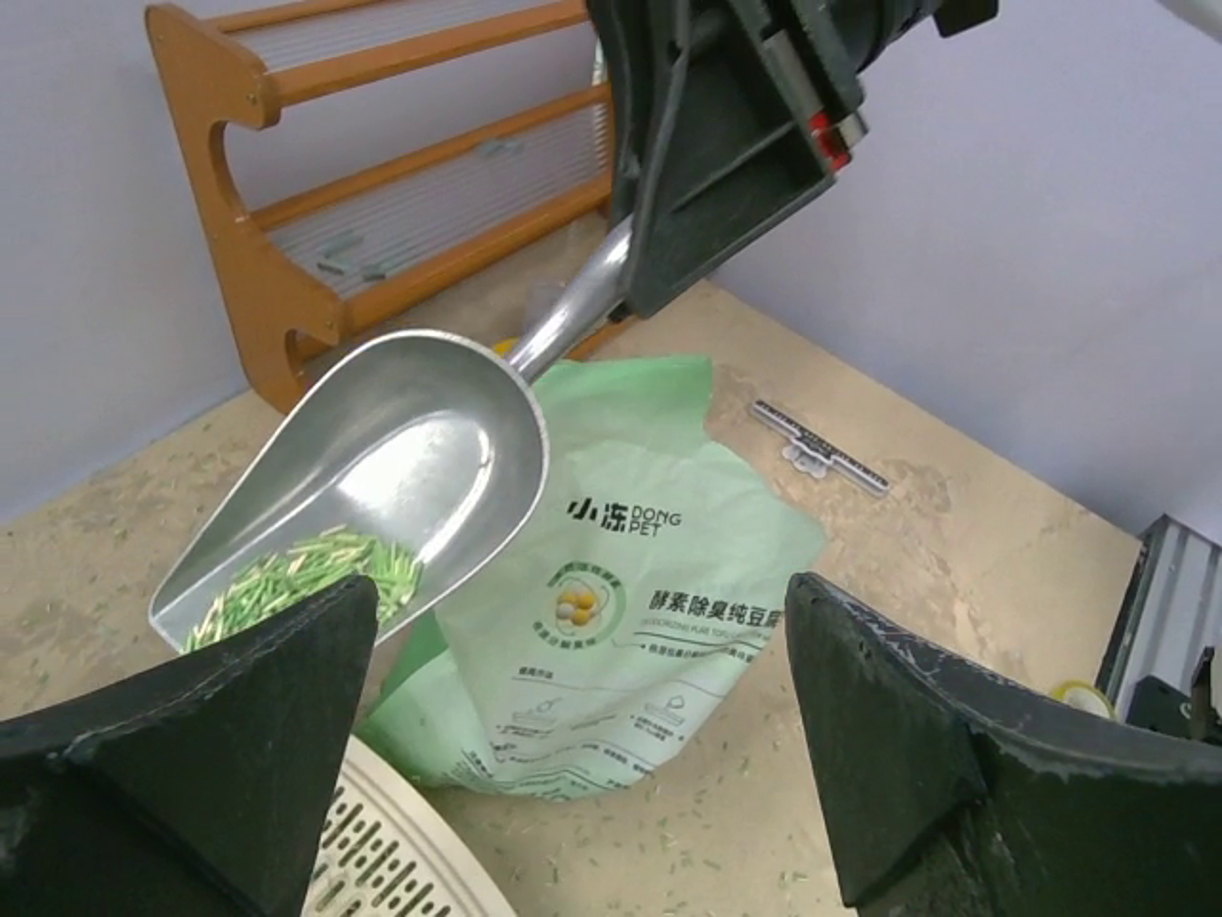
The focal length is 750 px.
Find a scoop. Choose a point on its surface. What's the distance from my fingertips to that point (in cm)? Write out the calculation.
Where the fingertips would meet: pixel (579, 590), depth: about 14.8 cm
Scoop: pixel (413, 447), depth: about 26.4 cm
Forward = object depth - fingertip depth = 26.4 - 14.8 = 11.6 cm
Right of the fingertips: about -6.6 cm
Down from the fingertips: about -3.1 cm
Distance = sqrt(forward^2 + right^2 + down^2) = sqrt(11.6^2 + (-6.6)^2 + (-3.1)^2) = 13.7 cm
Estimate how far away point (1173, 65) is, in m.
0.54
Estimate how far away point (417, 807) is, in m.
0.38
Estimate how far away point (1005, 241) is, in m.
0.67
